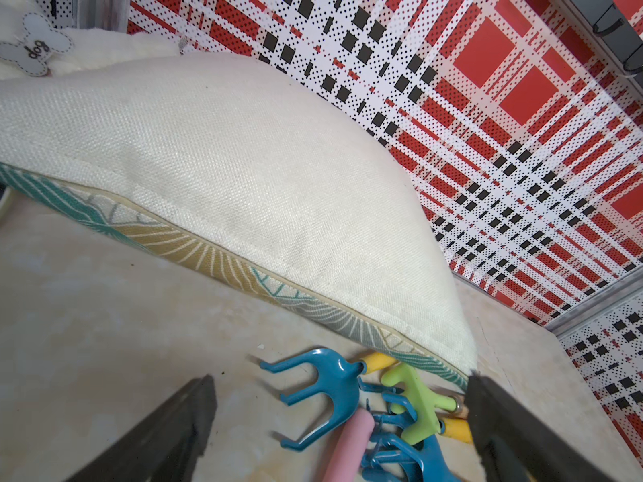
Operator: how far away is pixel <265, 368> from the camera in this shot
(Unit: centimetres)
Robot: 26.1 cm
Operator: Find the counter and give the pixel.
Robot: <73, 313>
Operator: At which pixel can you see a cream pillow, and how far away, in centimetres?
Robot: <220, 175>, 19.2 cm
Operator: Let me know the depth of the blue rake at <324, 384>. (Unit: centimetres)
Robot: 27.4 cm
